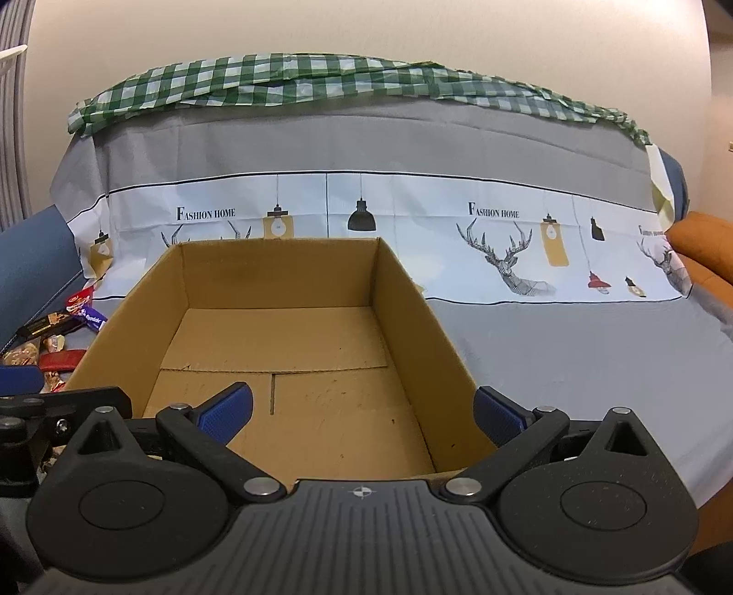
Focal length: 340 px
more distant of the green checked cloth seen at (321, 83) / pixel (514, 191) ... Pixel (514, 191)
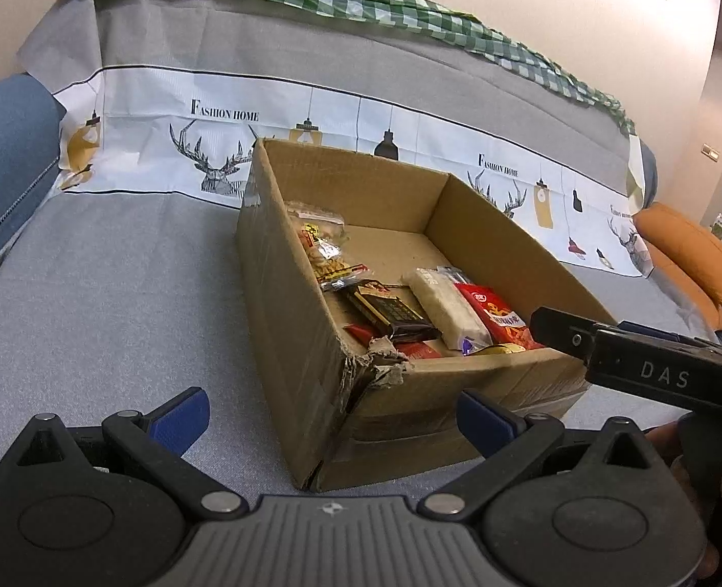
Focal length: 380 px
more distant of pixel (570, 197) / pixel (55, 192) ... Pixel (570, 197)
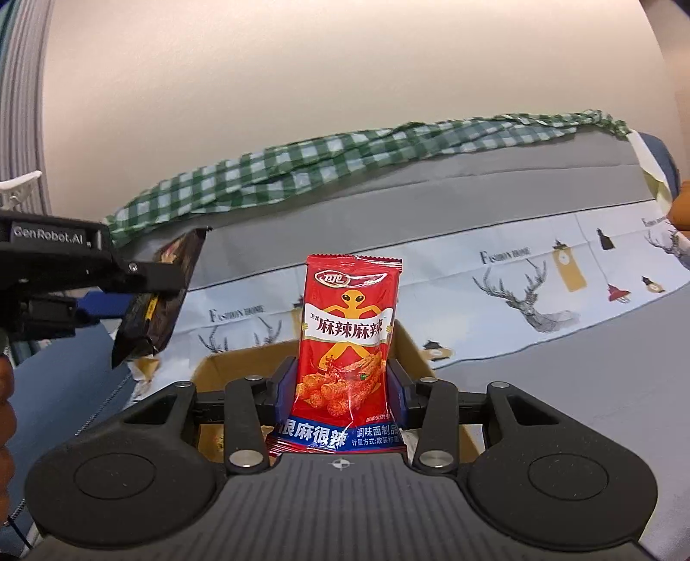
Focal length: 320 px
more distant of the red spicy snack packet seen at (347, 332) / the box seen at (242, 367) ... The box
